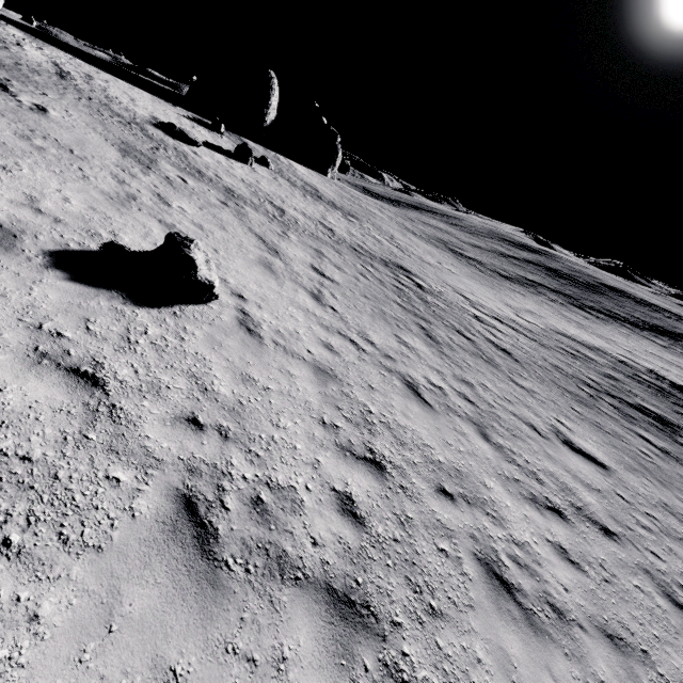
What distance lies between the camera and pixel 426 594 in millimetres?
4043

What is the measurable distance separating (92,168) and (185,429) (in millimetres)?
9708

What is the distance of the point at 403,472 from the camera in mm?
5660

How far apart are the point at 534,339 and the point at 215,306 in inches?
713

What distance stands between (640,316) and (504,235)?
37862 millimetres

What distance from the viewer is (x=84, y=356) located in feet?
14.6

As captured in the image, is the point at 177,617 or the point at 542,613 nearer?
the point at 177,617

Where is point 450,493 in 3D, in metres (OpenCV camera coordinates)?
(1.85, 2.57, 5.77)

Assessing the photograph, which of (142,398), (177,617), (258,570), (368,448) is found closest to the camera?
(177,617)

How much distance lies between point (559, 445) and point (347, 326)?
262 inches

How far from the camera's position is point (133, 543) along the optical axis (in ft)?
10.1

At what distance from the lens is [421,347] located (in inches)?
433

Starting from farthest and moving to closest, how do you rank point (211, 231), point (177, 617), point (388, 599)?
point (211, 231) > point (388, 599) > point (177, 617)

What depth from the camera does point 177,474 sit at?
3.79 m

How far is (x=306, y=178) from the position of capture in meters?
36.5

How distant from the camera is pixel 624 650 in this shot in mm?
4719

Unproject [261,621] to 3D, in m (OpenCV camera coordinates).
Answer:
(-0.72, 2.52, 3.07)

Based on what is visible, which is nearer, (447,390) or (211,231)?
(447,390)

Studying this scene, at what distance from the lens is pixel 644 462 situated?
35.4 feet

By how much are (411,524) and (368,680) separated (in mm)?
1932

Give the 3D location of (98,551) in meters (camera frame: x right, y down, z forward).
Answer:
(-2.07, 1.79, 2.91)

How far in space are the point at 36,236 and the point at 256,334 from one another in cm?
412
